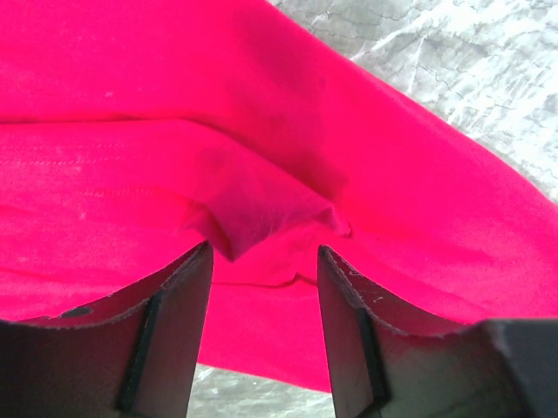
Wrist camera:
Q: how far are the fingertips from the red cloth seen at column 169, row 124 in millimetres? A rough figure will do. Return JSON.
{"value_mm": 81}
